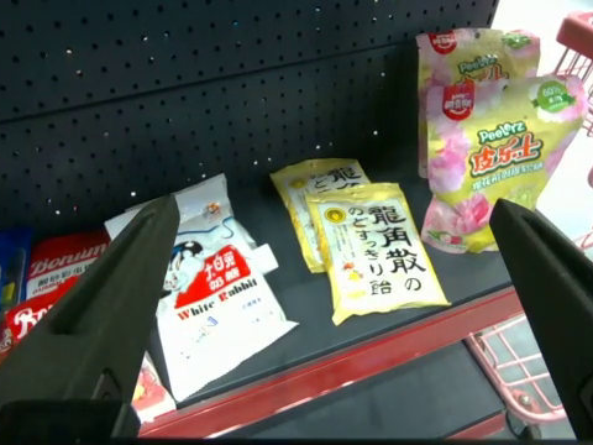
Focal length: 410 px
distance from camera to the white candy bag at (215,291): 44 cm
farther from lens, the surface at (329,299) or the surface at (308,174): The surface at (308,174)
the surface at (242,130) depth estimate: 55 cm
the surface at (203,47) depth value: 46 cm
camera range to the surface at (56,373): 7 cm
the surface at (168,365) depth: 41 cm
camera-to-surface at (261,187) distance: 60 cm
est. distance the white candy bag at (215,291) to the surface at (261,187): 21 cm
